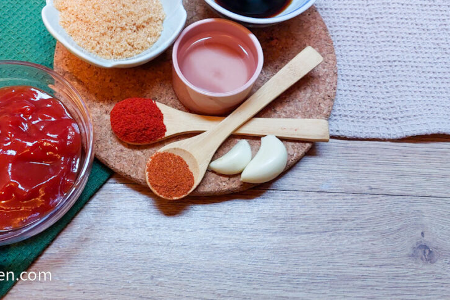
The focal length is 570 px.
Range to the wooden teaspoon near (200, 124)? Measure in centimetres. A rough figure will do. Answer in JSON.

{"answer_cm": 38}

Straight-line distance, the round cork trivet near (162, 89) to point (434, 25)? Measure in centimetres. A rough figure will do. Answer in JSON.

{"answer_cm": 21}

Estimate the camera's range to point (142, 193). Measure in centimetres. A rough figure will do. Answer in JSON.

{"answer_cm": 38}

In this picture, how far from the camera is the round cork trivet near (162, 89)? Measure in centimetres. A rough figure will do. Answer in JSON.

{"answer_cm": 39}

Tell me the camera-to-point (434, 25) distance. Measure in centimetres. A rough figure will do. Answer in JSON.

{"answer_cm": 42}

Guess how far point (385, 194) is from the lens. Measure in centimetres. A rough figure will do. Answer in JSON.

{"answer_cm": 39}

